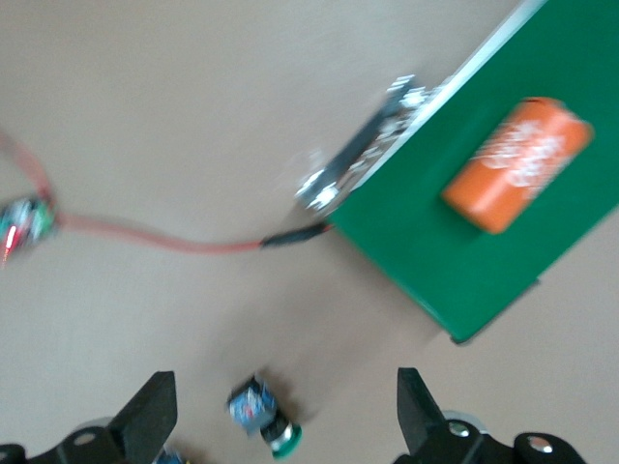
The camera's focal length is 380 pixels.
Question: What distance is the point at (31,180) from the camera at? Tell me briefly.
Answer: The camera is 13.2 inches from the point at (31,180).

Question: what is distance of the point at (582,67) to the camera
Tell me briefly.
Answer: 9.7 inches.

Question: What's the camera's distance to the point at (590,76)? Tell me briefly.
Answer: 9.8 inches.

Question: Estimate how far from the lens the point at (26,428) is. Tell me briefly.
Answer: Roughly 15.6 inches from the viewpoint.

Question: How far does the point at (18,99) lie from the point of view of this shot? Tell me briefly.
Answer: Maybe 12.6 inches.

